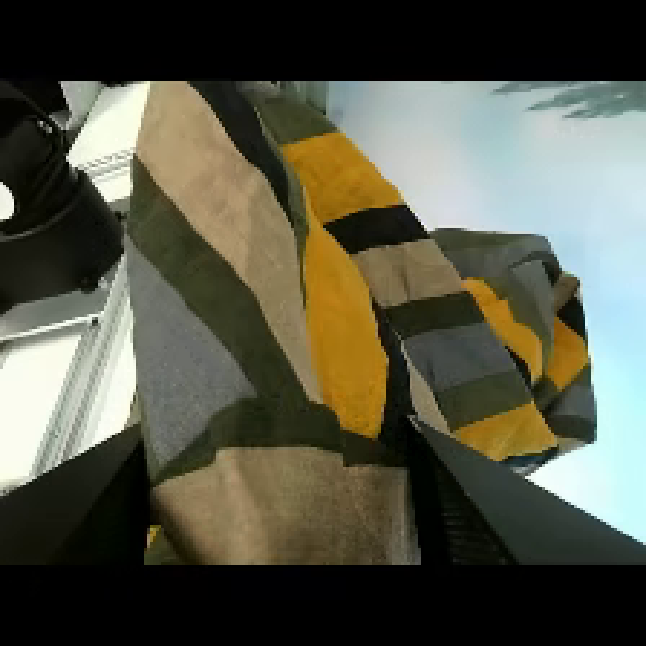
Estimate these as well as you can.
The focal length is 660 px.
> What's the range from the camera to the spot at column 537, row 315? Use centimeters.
Estimated at 38.0 centimeters.
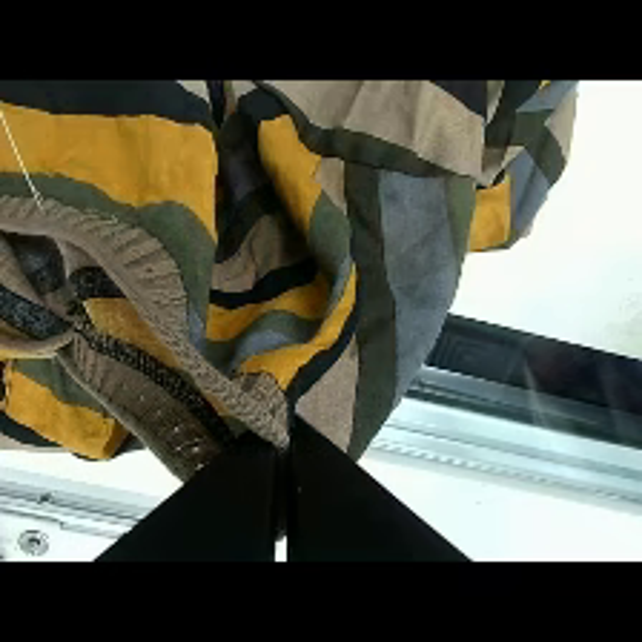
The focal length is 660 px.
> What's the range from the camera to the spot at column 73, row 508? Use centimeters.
Estimated at 45.0 centimeters.
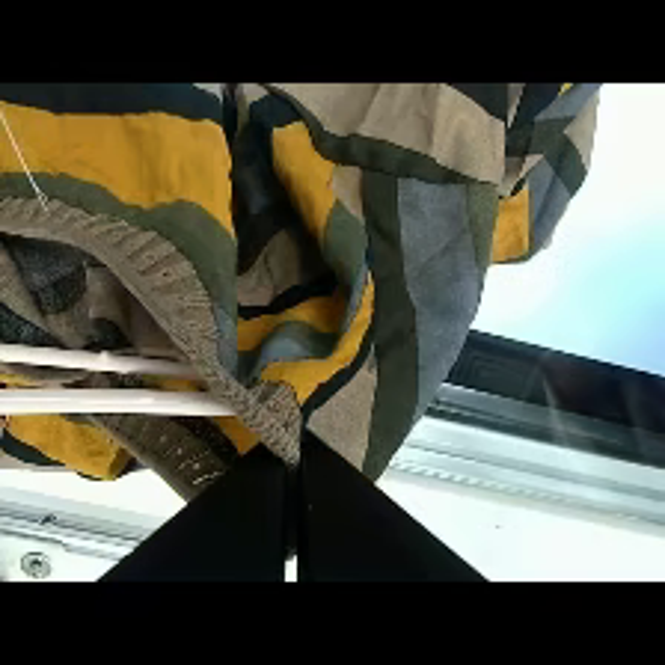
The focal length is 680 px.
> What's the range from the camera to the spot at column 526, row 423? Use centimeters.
Estimated at 42.1 centimeters.
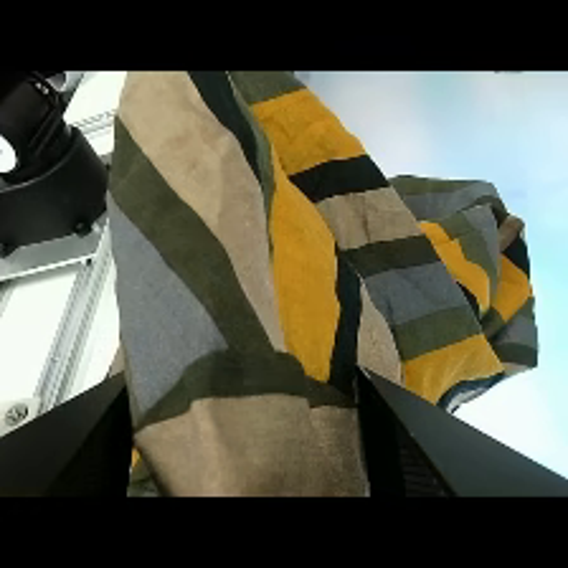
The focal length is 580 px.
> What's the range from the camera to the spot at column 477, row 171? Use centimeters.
Estimated at 47.7 centimeters.
